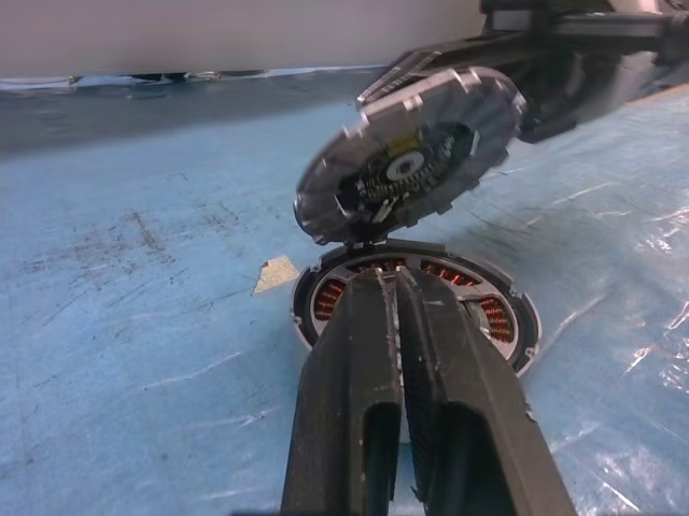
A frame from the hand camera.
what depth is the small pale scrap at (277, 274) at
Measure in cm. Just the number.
23
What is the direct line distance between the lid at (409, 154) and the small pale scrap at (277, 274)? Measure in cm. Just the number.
11
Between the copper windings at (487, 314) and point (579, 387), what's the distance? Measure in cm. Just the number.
6
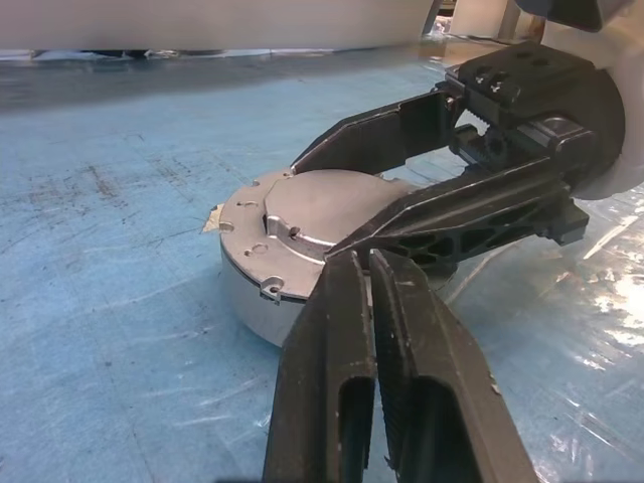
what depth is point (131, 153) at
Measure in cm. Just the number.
30
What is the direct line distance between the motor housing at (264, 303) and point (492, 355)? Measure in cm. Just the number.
10
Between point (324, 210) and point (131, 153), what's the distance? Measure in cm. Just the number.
22
